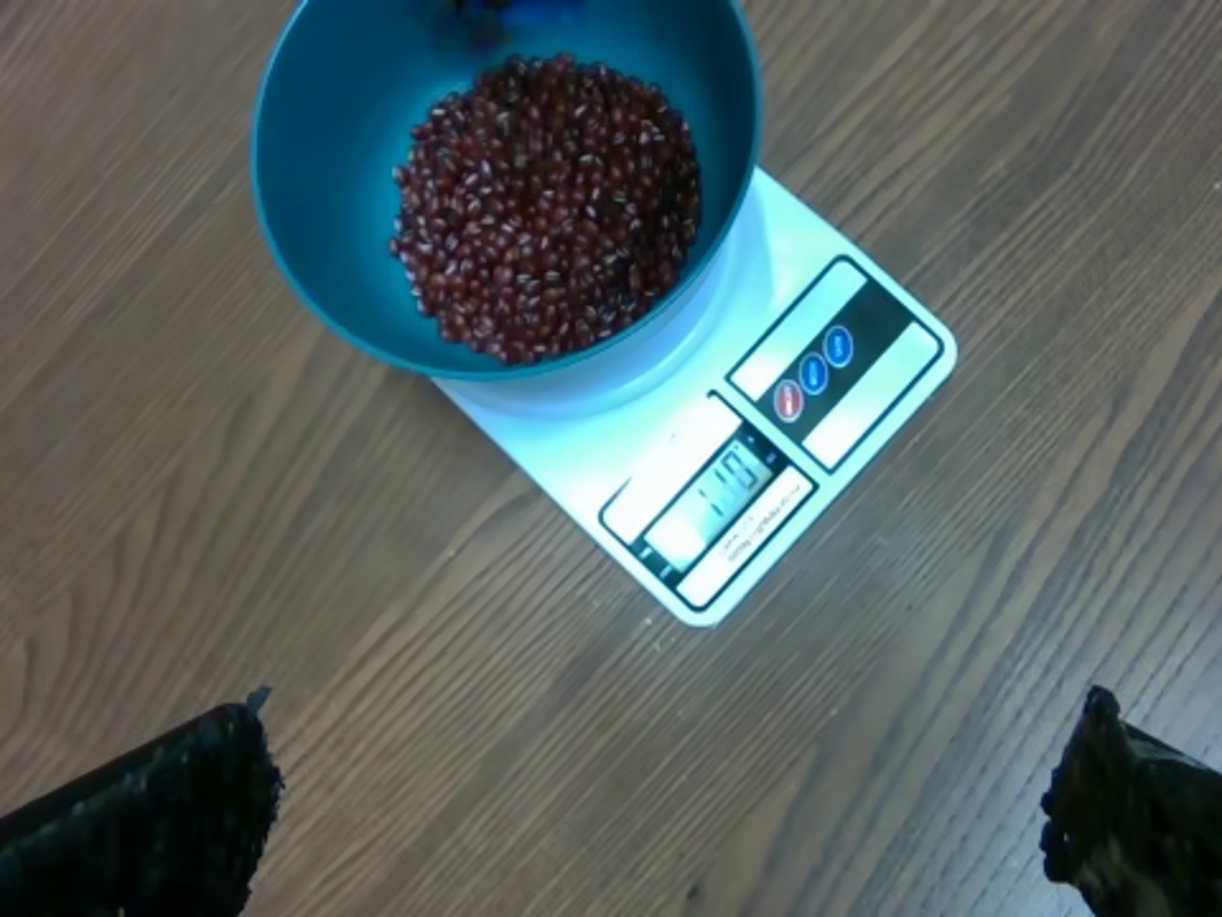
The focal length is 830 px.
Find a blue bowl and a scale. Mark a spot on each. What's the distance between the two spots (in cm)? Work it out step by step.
Blue bowl: pixel (372, 59), depth ≈ 30.1 cm
Scale: pixel (693, 436), depth ≈ 32.1 cm
Difference in the image plane ≈ 18.1 cm
Depth difference = 32.1 − 30.1 = 2.0 cm
Total distance = √(difference in the image plane² + depth difference²) = √(18.1² + 2.0²) = 18.2 cm
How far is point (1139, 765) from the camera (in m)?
0.082
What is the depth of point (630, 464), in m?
0.322
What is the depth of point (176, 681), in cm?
35.5
